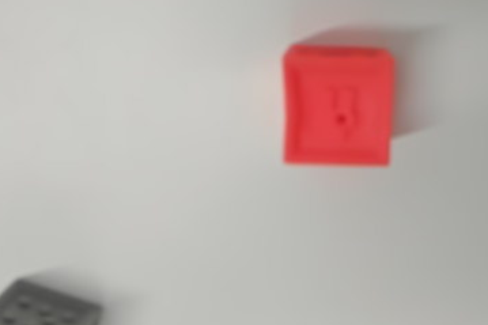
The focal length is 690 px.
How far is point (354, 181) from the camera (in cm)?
39.8
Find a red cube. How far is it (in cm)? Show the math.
Position in the image: (339, 86)
Endpoints: (286, 103), (392, 107)
Size in the image = √((392 - 286)² + (107 - 103)²) = 106 px
Physical size ≈ 5.2 cm
Depth = focal length · physical size / size in the image = 690 · 5.2 / 106 = 33.8 cm
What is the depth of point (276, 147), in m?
0.392
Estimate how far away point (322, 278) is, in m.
0.415
